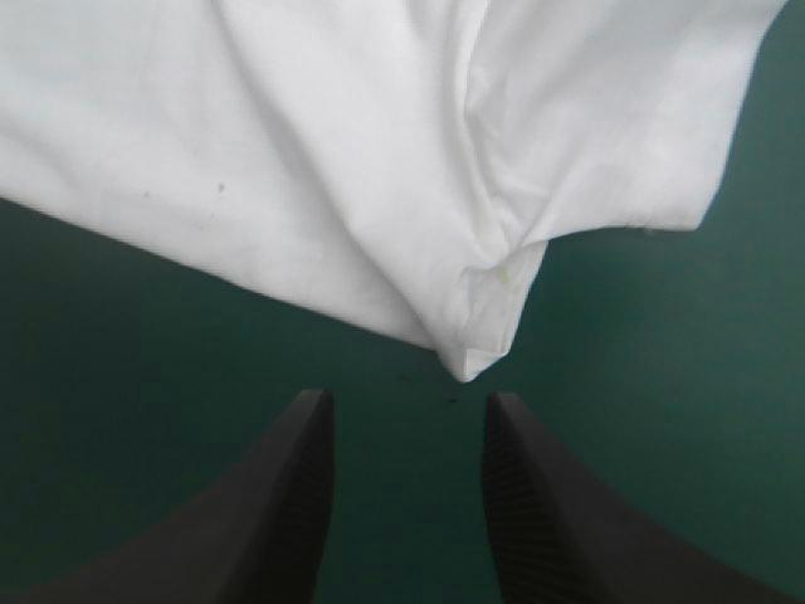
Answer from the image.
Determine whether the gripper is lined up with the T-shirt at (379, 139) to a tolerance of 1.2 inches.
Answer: no
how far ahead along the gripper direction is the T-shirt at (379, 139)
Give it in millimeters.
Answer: approx. 101 millimeters
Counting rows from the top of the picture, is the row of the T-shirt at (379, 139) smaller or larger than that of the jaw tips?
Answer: smaller
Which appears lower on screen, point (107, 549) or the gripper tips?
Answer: point (107, 549)
